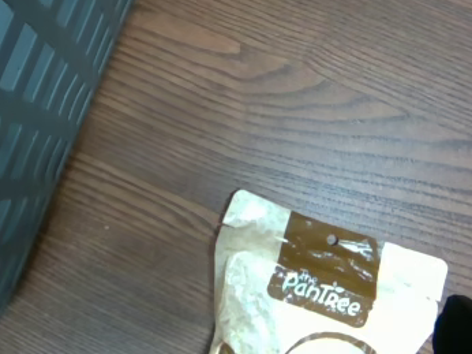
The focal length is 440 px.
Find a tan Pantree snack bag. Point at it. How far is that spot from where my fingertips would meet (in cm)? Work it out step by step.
Where the fingertips would meet: pixel (193, 320), depth ≈ 9.5 cm
Tan Pantree snack bag: pixel (325, 305), depth ≈ 29.8 cm
Ahead = object depth - fingertip depth = 29.8 - 9.5 = 20.3 cm
Right of the fingertips ≈ 8.7 cm
Down from the fingertips ≈ 6.2 cm
Straight-line distance = √(ahead² + right² + down²) = √(20.3² + 8.7² + 6.2²) = 22.9 cm
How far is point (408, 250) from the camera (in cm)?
31.4
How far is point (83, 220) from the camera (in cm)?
32.9
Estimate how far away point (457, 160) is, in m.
0.318
